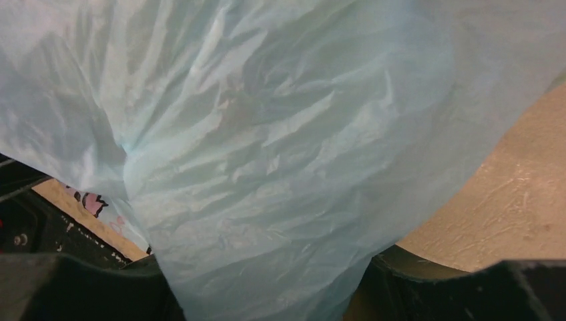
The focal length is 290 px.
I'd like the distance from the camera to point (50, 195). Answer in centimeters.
33.5 cm.
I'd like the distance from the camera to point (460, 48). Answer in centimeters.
16.6 cm.
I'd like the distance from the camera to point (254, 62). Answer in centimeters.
16.9 cm.
